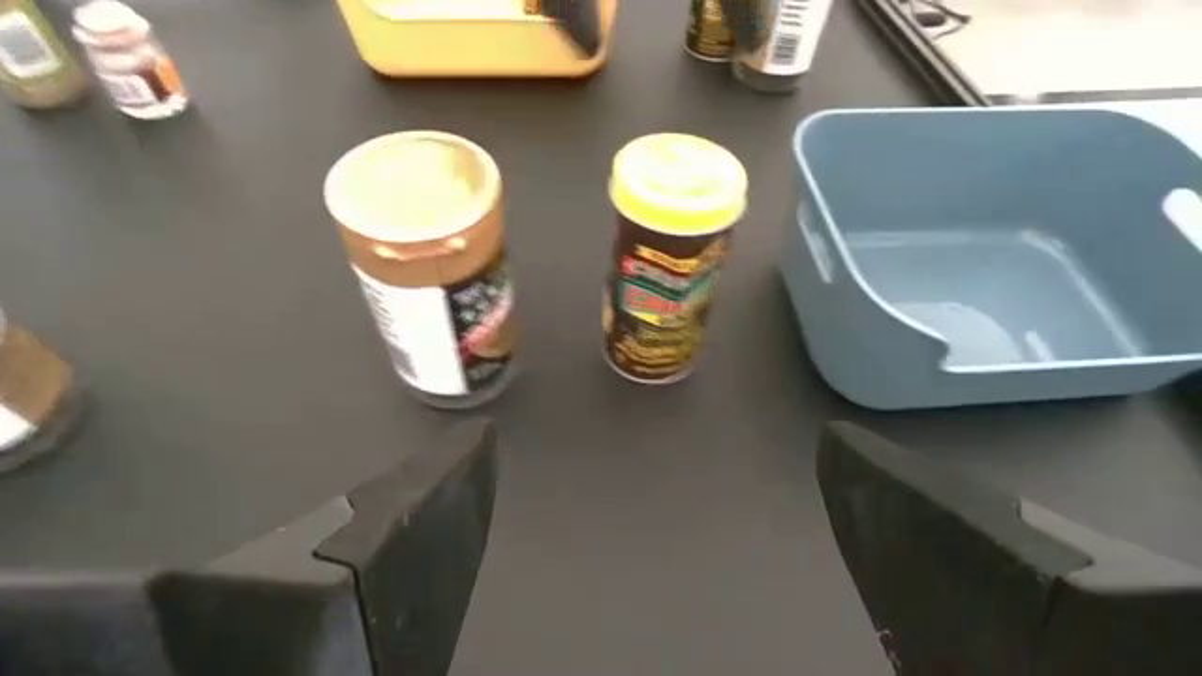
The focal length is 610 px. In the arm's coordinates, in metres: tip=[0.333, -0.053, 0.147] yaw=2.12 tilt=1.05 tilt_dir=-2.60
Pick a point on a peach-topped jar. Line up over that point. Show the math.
Peach-topped jar: pixel (417, 263)
Going straight down, the gripper lands at: (622, 650)
Offset right in the picture ~ -0.071 m
Offset up in the picture ~ 0.093 m
Picture right, in the arm's axes = (cos(yaw), sin(yaw)) = (cos(2.12), sin(2.12)) = (-0.522, 0.853)
Picture up, in the arm's axes = (-sin(yaw), cos(yaw)) = (-0.853, -0.522)
Move = offset right * picture right + offset up * picture up = -0.071 * (-0.522, 0.853) + 0.093 * (-0.853, -0.522) = (-0.042, -0.109) m
New position = tip + move = (0.333, -0.053) + (-0.042, -0.109) = (0.291, -0.162) m
Distance to move = sqrt((-0.042)**2 + (-0.109)**2) = 0.117 m
Lined up before the move (within 0.02 m)? 0.117 >= 0.02, so no
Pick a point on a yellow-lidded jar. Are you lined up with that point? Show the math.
Yellow-lidded jar: pixel (669, 254)
Going straight down, the gripper lands at: (622, 650)
Offset right in the picture ~ 0.015 m
Offset up in the picture ~ 0.115 m
Picture right, in the arm's axes = (cos(yaw), sin(yaw)) = (cos(2.12), sin(2.12)) = (-0.522, 0.853)
Picture up, in the arm's axes = (-sin(yaw), cos(yaw)) = (-0.853, -0.522)
Move = offset right * picture right + offset up * picture up = 0.015 * (-0.522, 0.853) + 0.115 * (-0.853, -0.522) = (-0.106, -0.047) m
New position = tip + move = (0.333, -0.053) + (-0.106, -0.047) = (0.227, -0.100) m
Distance to move = sqrt((-0.106)**2 + (-0.047)**2) = 0.116 m
Lined up (within 0.02 m)? 0.116 >= 0.02, so no
